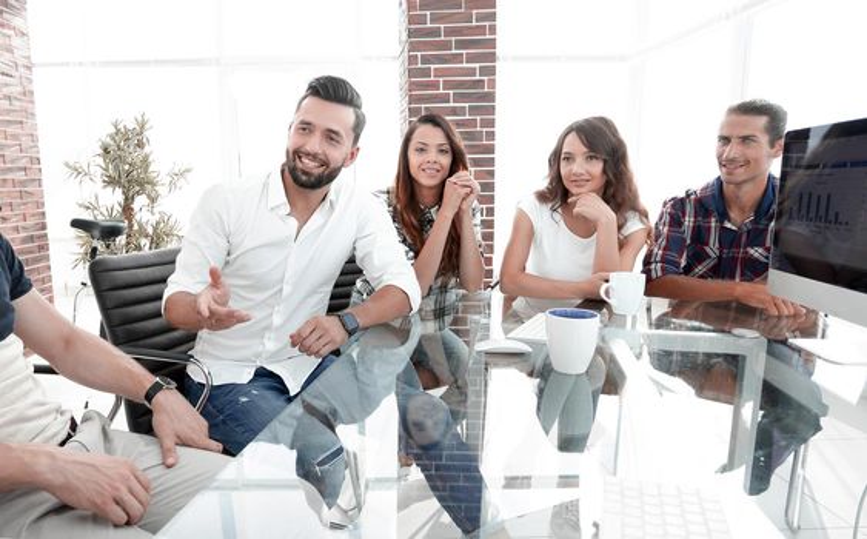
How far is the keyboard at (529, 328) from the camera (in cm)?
148.9
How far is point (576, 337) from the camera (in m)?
1.196
